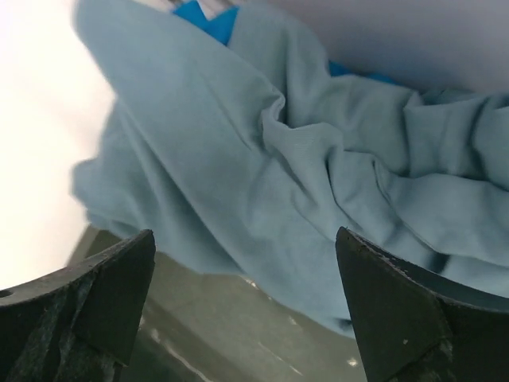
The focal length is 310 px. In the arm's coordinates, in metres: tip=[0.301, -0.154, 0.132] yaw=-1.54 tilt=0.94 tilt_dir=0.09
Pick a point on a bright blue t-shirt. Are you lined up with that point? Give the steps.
Bright blue t-shirt: at (218, 29)
Going straight down, the gripper lands at: (253, 231)
Offset right in the image: about -0.028 m
Offset up in the image: about 0.143 m
Image right, in the arm's axes = (cos(yaw), sin(yaw)) = (cos(-1.54), sin(-1.54)) = (0.031, -1.000)
Image up, in the arm's axes = (-sin(yaw), cos(yaw)) = (1.000, 0.031)
Move = offset right * image right + offset up * image up = -0.028 * (0.031, -1.000) + 0.143 * (1.000, 0.031) = (0.142, 0.032) m
New position = tip + move = (0.301, -0.154) + (0.142, 0.032) = (0.443, -0.122) m
Distance to move = sqrt(0.142^2 + 0.032^2) = 0.146 m
Lined up (within 0.02 m)? 0.146 >= 0.02, so no
